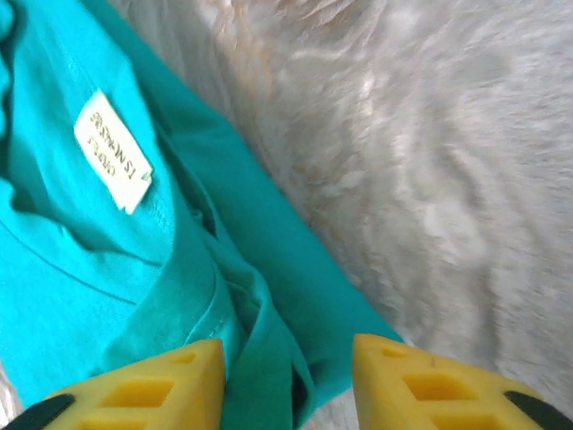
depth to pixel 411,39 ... 11.6 cm
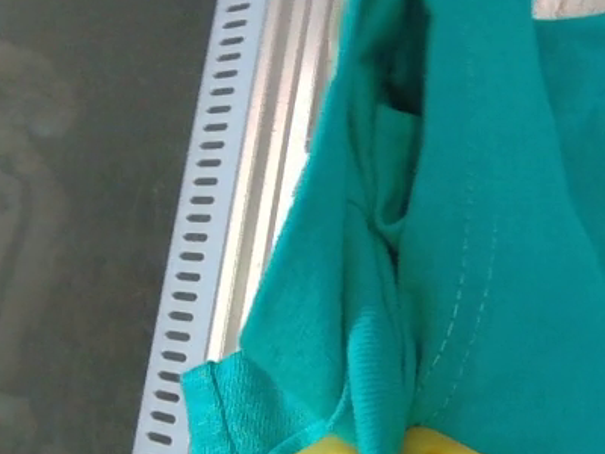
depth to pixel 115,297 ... 36.1 cm
